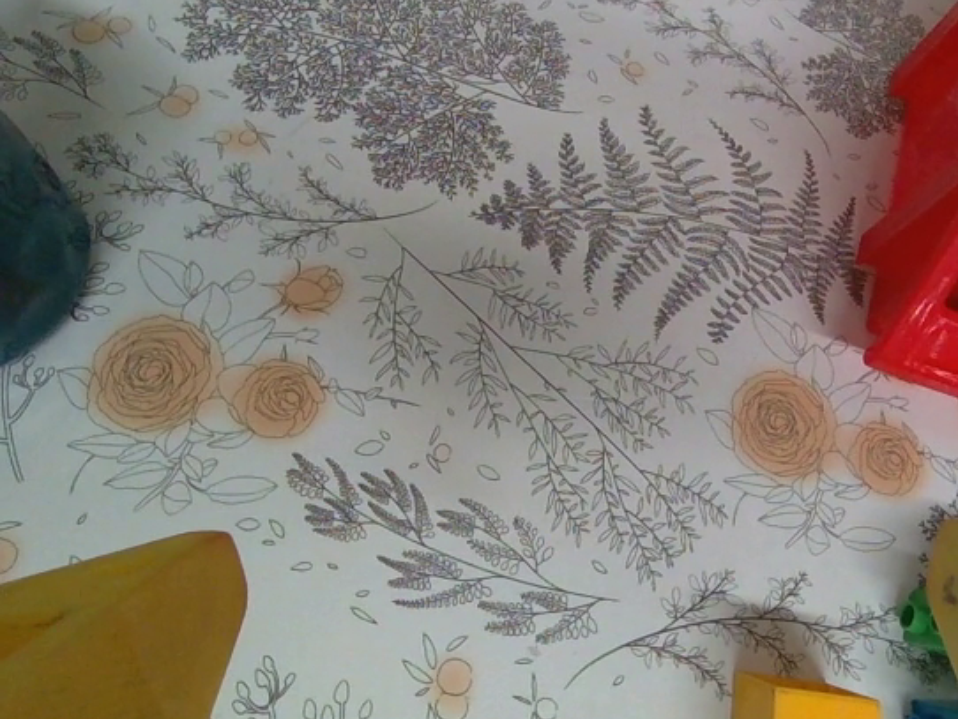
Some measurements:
Query: So in this frame, is the orange lego at (805, 705) off to the right or the left of the gripper?
[A] right
[B] left
Result: A
Query: If the camera-carrying gripper advances 3 inches, do the fingertips stop short of the point even with the orange lego at (805, 705)?
[A] No
[B] Yes
Result: A
